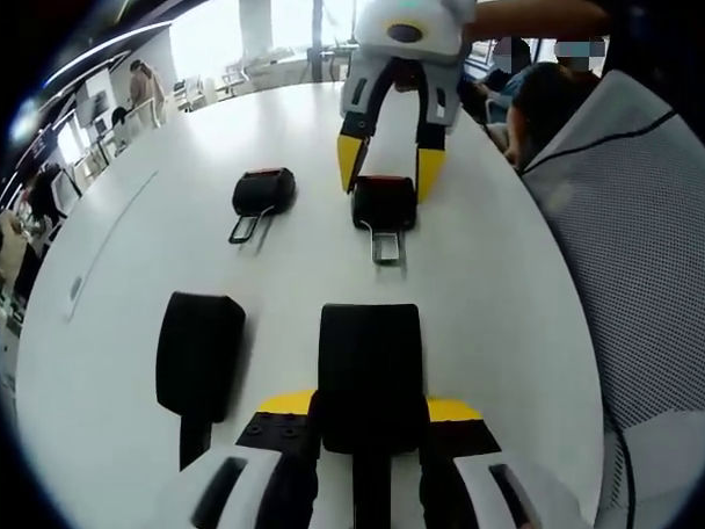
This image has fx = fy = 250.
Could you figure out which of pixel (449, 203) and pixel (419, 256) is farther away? pixel (449, 203)
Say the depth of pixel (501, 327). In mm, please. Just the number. 131
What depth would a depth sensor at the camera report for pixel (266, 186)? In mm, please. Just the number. 186
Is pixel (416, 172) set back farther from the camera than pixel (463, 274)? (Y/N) Y
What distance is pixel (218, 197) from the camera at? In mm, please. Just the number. 220
